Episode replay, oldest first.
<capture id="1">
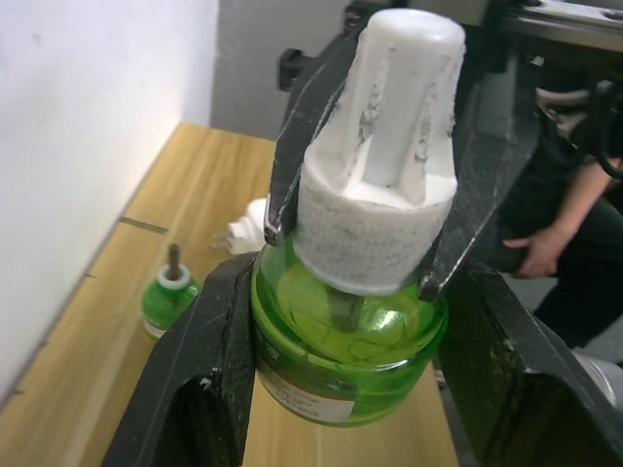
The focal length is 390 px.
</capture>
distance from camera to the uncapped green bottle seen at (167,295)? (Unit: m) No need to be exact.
Along the camera's viewing axis, the uncapped green bottle seen at (167,295) is 0.27 metres out.
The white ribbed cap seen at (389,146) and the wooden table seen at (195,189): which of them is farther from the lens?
Of the white ribbed cap seen at (389,146) and the wooden table seen at (195,189), the one sitting further away is the wooden table.
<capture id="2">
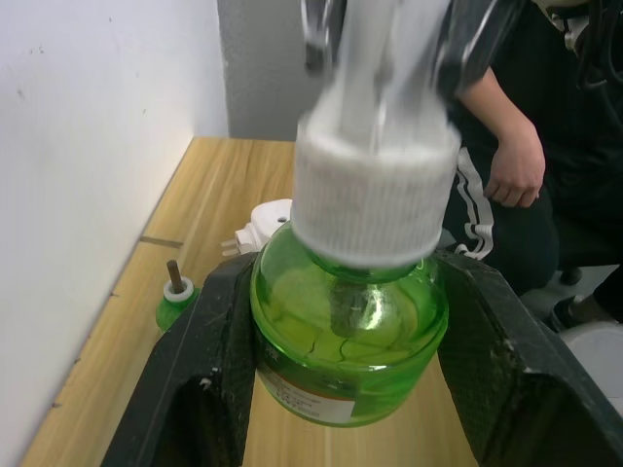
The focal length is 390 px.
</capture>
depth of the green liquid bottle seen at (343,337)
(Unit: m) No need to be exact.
Judging by eye, the green liquid bottle seen at (343,337) is 0.07 metres from the camera.
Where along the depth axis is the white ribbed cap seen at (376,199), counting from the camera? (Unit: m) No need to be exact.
The distance between the lens and the white ribbed cap seen at (376,199) is 0.06 metres.
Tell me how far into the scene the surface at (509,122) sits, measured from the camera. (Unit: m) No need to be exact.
Along the camera's viewing axis, the surface at (509,122) is 0.61 metres out.
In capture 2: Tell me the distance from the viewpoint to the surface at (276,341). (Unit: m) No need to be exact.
The depth of the surface at (276,341) is 0.07 metres.
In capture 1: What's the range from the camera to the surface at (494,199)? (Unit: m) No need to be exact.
Along the camera's viewing axis, the surface at (494,199) is 0.07 metres out.
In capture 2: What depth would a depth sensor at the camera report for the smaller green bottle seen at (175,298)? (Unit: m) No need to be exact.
Judging by eye, the smaller green bottle seen at (175,298) is 0.27 metres from the camera.
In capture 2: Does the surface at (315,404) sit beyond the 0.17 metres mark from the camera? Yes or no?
No
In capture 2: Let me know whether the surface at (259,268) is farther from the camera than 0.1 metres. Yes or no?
No
